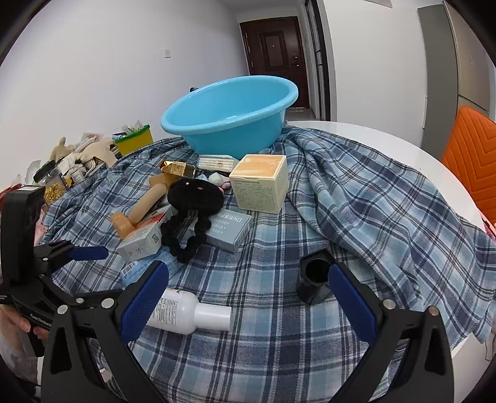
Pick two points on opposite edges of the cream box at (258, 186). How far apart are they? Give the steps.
True size ≈ 7.6 cm
Opposite edges: (258, 211), (260, 154)
Size in the image = √((260 − 258)² + (211 − 154)²) = 57 px
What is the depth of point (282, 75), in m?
3.268
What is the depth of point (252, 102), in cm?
47.4
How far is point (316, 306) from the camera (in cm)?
14.4
